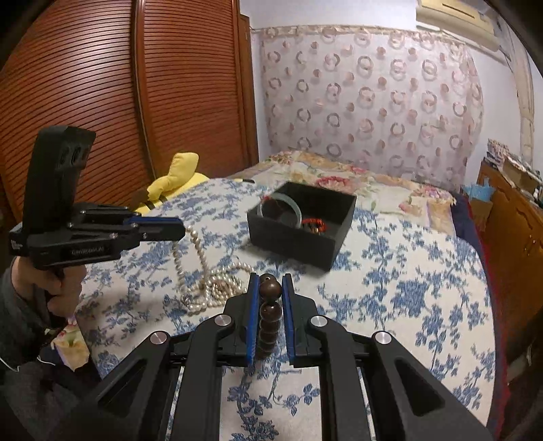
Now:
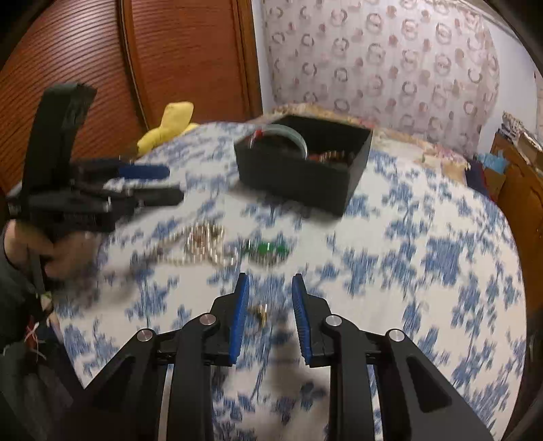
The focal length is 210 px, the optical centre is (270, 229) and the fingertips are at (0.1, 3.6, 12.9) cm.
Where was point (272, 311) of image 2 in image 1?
[280, 339]
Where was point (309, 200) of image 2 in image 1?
[304, 259]
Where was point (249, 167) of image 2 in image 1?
[258, 231]
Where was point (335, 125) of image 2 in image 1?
[325, 191]
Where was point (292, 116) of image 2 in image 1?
[289, 183]
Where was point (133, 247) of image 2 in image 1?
[164, 291]
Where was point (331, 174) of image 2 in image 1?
[320, 240]
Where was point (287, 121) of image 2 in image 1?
[286, 189]
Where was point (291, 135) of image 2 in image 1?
[288, 202]
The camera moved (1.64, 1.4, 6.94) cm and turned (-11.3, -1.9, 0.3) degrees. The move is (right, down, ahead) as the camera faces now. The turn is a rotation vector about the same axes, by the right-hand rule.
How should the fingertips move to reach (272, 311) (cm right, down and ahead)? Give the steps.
In image 1: (280, 339)
Lens distortion: too large to triangulate
Depth by eye ~ 14.2 cm
Right of the camera ~ 0.1 cm
Down from the camera ~ 5.9 cm
From the fingertips = (right, down, depth) - fingertips = (0.1, 5.9, 14.2) - (0.1, 3.6, 12.9) = (0.0, 2.3, 1.3) cm
If I closed now, would that point be between the fingertips? no
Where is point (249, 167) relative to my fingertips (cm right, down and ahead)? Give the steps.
In image 1: (258, 231)
Lens distortion: too large to triangulate
Depth by eye ~ 22.3 cm
Right of the camera ~ -2.3 cm
Down from the camera ~ -6.8 cm
From the fingertips = (right, down, depth) - fingertips = (-2.3, -6.8, 22.3) - (0.1, 3.6, 12.9) = (-2.4, -10.4, 9.4) cm
If I closed now, would that point be between the fingertips? no
